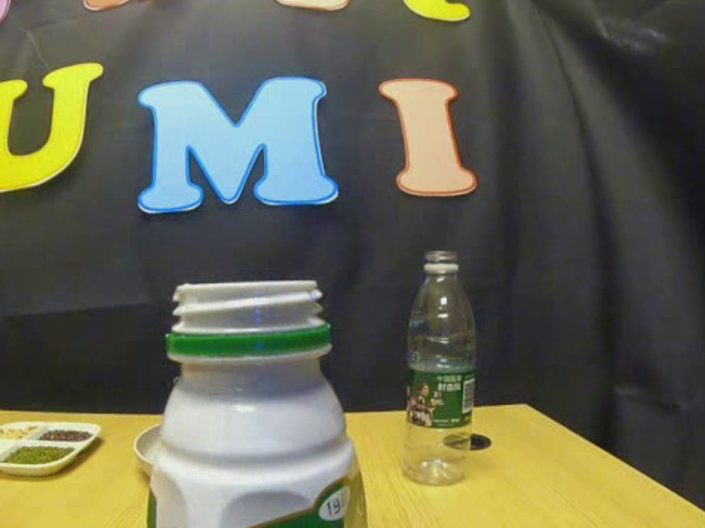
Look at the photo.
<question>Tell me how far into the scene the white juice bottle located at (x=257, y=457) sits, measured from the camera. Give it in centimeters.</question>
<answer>Around 8.9 cm.</answer>
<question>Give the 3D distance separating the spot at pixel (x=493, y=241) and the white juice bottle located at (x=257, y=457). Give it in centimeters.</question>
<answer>Roughly 93.3 cm.</answer>
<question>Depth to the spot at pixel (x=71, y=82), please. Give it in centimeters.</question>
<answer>88.9 cm.</answer>
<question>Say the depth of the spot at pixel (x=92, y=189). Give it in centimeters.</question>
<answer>Roughly 85.9 cm from the viewpoint.</answer>
